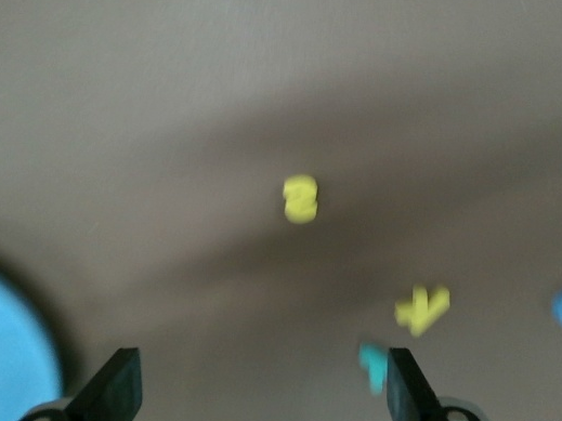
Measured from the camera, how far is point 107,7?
226 mm

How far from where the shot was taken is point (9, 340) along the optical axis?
274 millimetres

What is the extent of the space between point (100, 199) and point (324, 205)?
0.138 m

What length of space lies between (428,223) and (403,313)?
0.065m

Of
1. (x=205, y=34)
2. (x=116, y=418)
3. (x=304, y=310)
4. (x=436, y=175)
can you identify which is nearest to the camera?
(x=116, y=418)

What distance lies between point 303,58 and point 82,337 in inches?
9.05

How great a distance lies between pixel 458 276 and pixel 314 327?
0.339 ft

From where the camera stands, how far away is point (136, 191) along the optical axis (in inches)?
10.13

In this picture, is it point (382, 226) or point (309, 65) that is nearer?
point (309, 65)

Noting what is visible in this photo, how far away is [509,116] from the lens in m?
0.250

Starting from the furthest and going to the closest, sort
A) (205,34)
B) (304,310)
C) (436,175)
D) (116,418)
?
(304,310), (436,175), (205,34), (116,418)

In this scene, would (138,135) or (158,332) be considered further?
(158,332)

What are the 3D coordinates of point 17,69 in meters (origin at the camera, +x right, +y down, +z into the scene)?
(-0.147, -0.079, 0.235)

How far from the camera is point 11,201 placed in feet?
0.843

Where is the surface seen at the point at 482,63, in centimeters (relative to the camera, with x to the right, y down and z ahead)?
(11.9, -8.7, 24.0)

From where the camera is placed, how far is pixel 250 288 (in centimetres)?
27.9

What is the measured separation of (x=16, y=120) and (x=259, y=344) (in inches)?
8.08

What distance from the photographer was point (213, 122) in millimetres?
246

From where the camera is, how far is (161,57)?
23.5 cm

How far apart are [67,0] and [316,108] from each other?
0.148m

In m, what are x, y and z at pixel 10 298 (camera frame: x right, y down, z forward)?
(-0.160, 0.052, 0.252)

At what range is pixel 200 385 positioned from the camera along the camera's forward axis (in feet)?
0.983

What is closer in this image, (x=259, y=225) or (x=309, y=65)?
(x=309, y=65)
